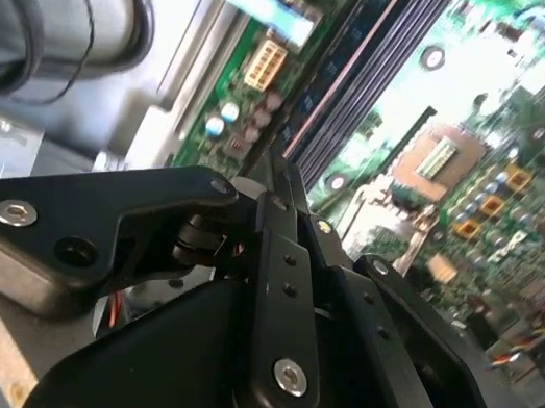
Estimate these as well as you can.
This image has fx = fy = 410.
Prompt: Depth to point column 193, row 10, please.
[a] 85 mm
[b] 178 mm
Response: [b] 178 mm

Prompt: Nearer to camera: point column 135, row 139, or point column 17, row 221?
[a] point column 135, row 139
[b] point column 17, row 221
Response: [b] point column 17, row 221

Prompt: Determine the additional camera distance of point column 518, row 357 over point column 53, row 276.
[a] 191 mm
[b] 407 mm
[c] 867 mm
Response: [a] 191 mm

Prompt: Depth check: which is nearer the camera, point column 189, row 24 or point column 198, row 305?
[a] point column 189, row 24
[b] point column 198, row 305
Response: [b] point column 198, row 305

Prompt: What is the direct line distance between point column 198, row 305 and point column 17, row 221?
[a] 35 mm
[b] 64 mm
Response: [a] 35 mm

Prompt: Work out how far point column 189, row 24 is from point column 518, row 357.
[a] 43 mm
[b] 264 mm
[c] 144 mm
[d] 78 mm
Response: [b] 264 mm

